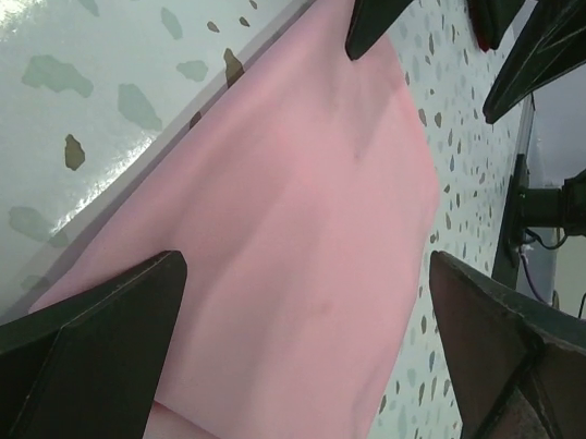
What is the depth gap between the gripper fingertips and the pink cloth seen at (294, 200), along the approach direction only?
About 43 mm

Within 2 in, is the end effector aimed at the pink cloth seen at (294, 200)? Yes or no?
Yes

